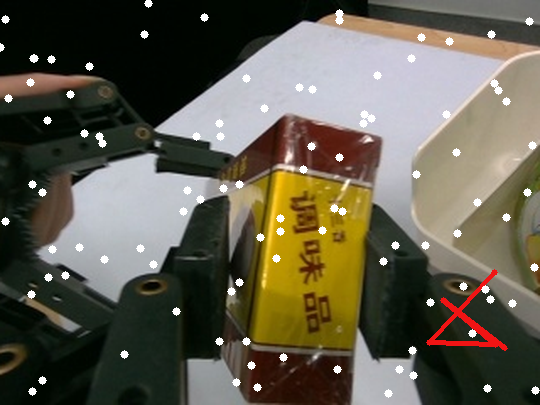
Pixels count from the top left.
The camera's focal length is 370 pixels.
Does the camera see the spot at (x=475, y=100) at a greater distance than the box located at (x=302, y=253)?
yep
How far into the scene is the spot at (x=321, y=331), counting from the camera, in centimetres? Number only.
8.0
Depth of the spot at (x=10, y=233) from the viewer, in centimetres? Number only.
13.3
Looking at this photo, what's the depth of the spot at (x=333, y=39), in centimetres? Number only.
51.1
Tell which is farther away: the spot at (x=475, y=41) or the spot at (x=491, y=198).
spot at (x=475, y=41)
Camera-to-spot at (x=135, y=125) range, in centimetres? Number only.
14.7
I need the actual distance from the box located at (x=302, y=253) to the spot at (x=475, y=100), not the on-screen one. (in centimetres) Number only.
21.7
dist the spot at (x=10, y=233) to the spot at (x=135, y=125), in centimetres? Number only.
6.2
